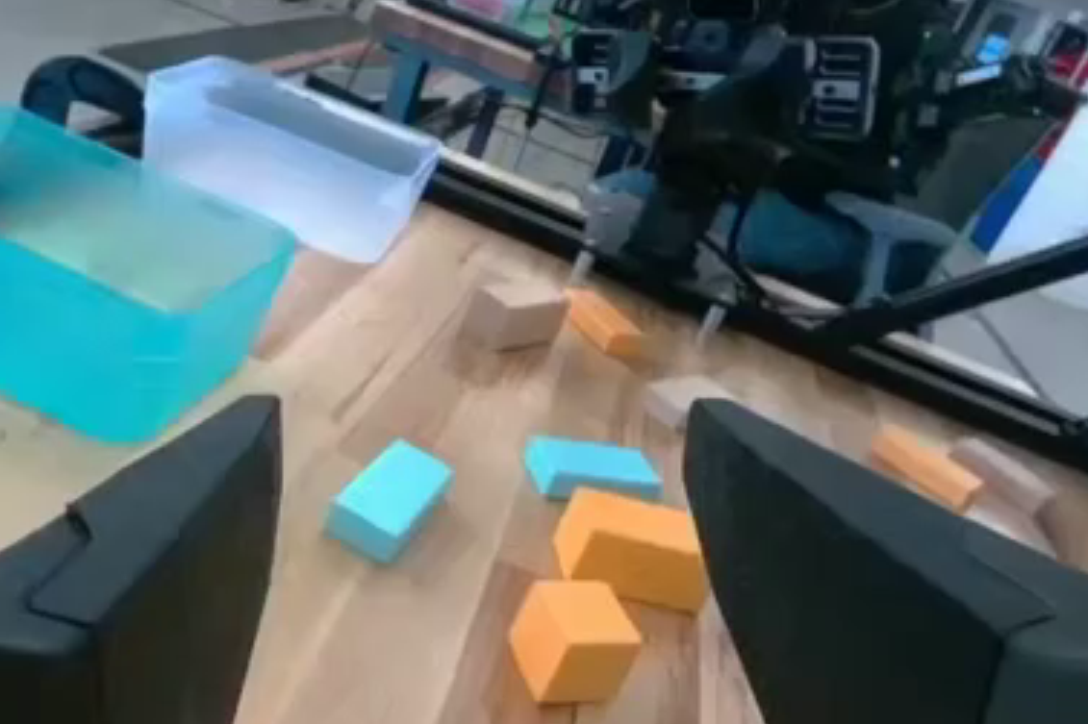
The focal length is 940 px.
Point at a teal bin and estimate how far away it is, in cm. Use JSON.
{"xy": [73, 275], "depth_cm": 33.4}
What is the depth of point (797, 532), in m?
0.08
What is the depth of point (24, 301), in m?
0.35
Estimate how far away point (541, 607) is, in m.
0.32
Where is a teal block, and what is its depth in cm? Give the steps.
Pixel: (388, 500)
Endpoints: (357, 477), (421, 522)
Apparent size = √((421 - 357)² + (522 - 477)²) = 78 px
Actual size ≈ 3.1 cm
Depth = focal length · actual size / apparent size = 940 · 3.1 / 78 = 37.4 cm
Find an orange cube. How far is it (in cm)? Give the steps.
Pixel: (572, 636)
Endpoints: (509, 641), (639, 641)
Apparent size = 639 - 509 = 130 px
Actual size ≈ 4.6 cm
Depth = focal length · actual size / apparent size = 940 · 4.6 / 130 = 33.3 cm
